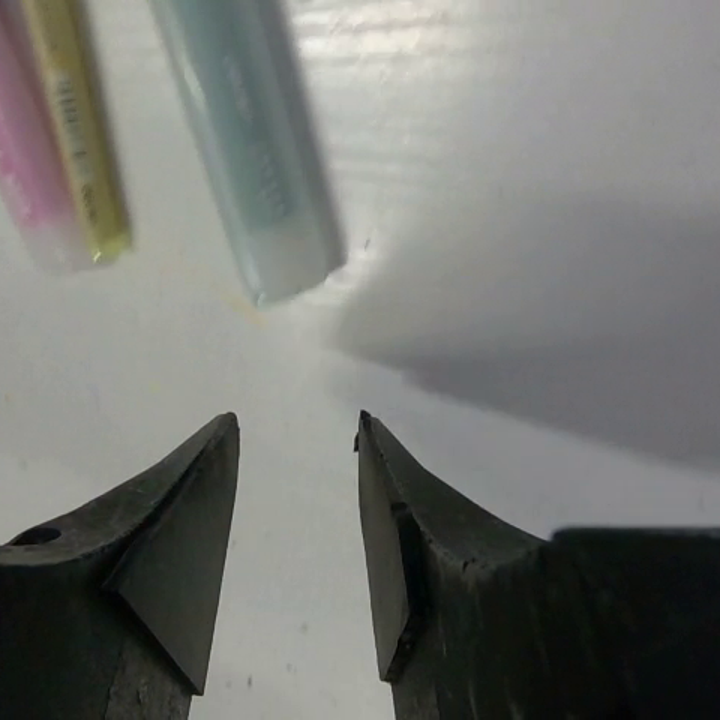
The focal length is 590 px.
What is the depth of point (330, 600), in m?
0.214
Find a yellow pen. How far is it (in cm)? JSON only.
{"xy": [56, 21], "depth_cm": 15.0}
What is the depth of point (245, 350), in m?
0.178
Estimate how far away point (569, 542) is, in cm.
3.4
